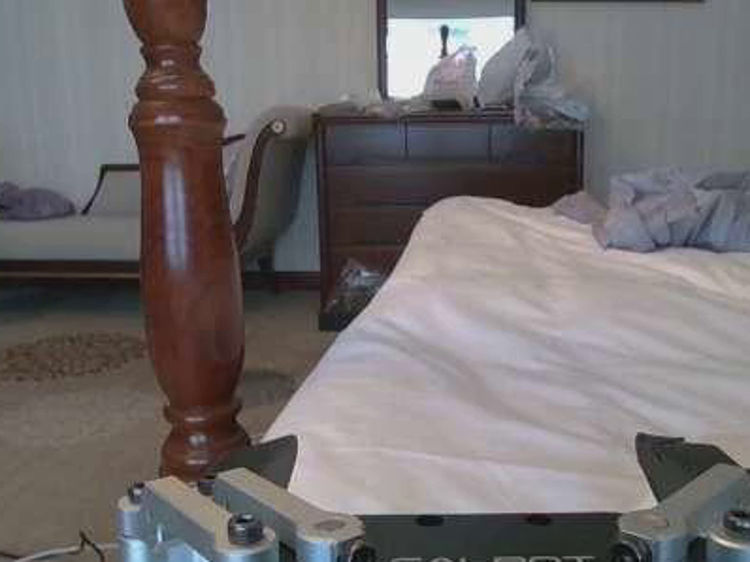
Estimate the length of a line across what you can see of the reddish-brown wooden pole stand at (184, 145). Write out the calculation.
Real size: about 7.5 cm
Edge pixels: (138, 149), (219, 143)
Apparent size = sqrt((219 - 138)^2 + (149 - 143)^2) = 81 px
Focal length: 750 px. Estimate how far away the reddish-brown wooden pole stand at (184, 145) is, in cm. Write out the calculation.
Depth = focal length * real size / apparent size = 750 * 7.5 / 81 = 69.4 cm
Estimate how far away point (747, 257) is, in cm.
111.0
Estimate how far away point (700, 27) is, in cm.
352.0
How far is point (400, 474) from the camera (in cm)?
40.3
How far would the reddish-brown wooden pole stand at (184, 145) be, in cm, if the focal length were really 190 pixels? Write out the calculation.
Depth = focal length * real size / apparent size = 190 * 7.5 / 81 = 17.6 cm
